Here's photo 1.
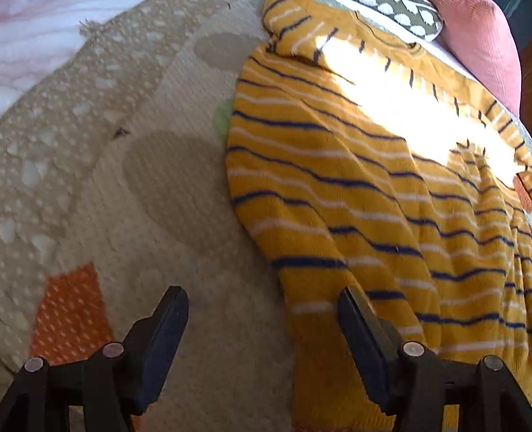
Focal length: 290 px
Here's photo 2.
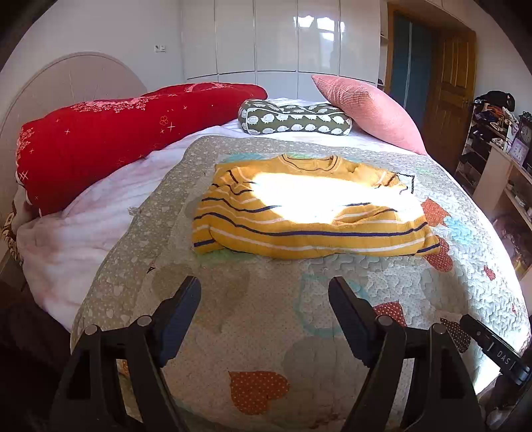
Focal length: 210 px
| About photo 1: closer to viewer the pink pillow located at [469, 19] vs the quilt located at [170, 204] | quilt |
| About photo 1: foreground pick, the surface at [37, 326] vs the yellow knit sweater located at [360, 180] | surface at [37, 326] |
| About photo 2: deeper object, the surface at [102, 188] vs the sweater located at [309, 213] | surface at [102, 188] |
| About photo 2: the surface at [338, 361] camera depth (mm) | 165 |
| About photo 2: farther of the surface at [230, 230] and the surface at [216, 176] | surface at [216, 176] |
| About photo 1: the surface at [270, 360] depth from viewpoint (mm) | 129 |
